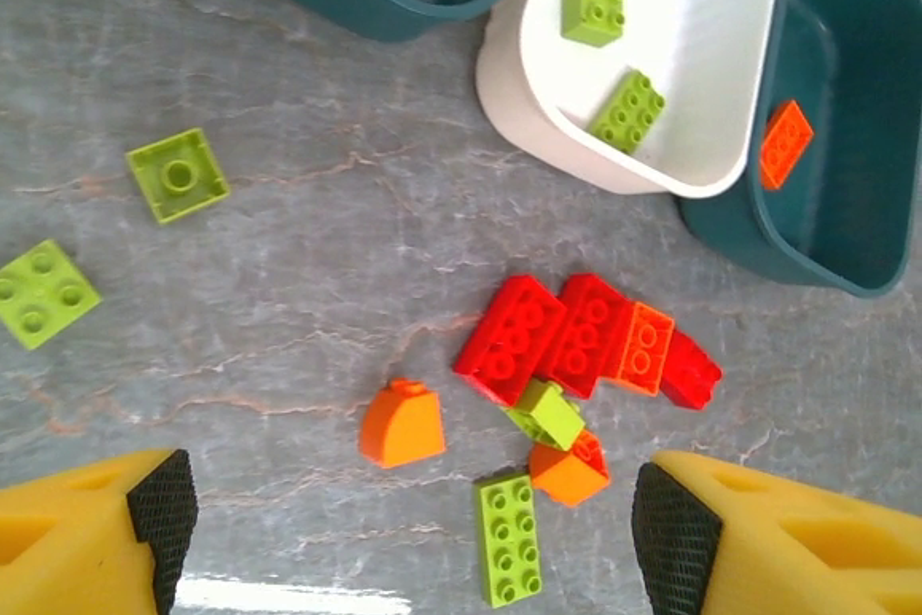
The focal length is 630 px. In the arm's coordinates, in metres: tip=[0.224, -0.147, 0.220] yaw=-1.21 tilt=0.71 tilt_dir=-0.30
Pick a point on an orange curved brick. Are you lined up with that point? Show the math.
Orange curved brick: at (402, 423)
Where the gripper would land if it went straight down: (201, 366)
Gap right in the image ≈ 0.084 m
Gap up in the image ≈ -0.027 m
Image right, in the arm's axes = (cos(yaw), sin(yaw)) = (cos(-1.21), sin(-1.21)) = (0.353, -0.936)
Image up, in the arm's axes = (-sin(yaw), cos(yaw)) = (0.936, 0.353)
Move = gap right × image right + gap up × image up = 0.084 × (0.353, -0.936) + (-0.027) × (0.936, 0.353) = (0.004, -0.088) m
Goal = tip + move = (0.224, -0.147) + (0.004, -0.088) = (0.228, -0.235) m
Length of the move = √(0.004² + (-0.088)²) = 0.088 m
Lined up (within 0.02 m)? 0.088 ≥ 0.02, so no
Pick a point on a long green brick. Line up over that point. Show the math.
Long green brick: at (508, 539)
Where the gripper would land if it went straight down: (201, 366)
Gap right in the image ≈ 0.153 m
Gap up in the image ≈ -0.097 m
Image right, in the arm's axes = (cos(yaw), sin(yaw)) = (cos(-1.21), sin(-1.21)) = (0.353, -0.936)
Image up, in the arm's axes = (-sin(yaw), cos(yaw)) = (0.936, 0.353)
Move = gap right × image right + gap up × image up = 0.153 × (0.353, -0.936) + (-0.097) × (0.936, 0.353) = (-0.037, -0.177) m
Goal = tip + move = (0.224, -0.147) + (-0.037, -0.177) = (0.187, -0.324) m
Length of the move = √((-0.037)² + (-0.177)²) = 0.181 m
Lined up before moving (within 0.02 m)? 0.181 ≥ 0.02, so no
